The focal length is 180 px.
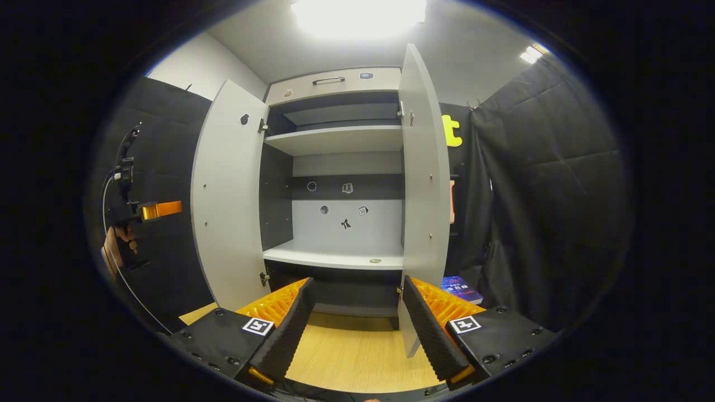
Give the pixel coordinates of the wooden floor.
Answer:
(346, 352)

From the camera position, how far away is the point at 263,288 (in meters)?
0.479

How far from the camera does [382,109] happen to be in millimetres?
614

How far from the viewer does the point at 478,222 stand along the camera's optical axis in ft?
2.945

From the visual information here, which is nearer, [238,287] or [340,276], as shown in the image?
[238,287]

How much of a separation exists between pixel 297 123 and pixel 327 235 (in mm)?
604

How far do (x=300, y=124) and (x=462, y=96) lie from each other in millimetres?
1277

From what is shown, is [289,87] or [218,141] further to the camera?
[289,87]

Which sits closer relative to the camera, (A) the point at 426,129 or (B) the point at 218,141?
(A) the point at 426,129

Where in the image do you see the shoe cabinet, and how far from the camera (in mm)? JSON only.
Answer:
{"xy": [335, 139], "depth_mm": 572}

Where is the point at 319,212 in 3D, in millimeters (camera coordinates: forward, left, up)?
(772, 170, -35)

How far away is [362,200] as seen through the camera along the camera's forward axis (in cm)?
75.3

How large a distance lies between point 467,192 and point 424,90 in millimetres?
941

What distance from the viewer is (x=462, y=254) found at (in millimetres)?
920

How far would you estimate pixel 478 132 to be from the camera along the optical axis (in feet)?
3.002

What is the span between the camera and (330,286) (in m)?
0.651

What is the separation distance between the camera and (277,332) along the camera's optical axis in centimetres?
6.1

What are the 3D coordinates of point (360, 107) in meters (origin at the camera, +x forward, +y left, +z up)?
(0.596, -0.005, 0.426)

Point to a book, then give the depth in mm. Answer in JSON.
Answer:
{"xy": [461, 289], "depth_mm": 565}

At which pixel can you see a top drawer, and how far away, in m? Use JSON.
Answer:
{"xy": [335, 81], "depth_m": 0.467}

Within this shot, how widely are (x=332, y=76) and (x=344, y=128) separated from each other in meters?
0.255
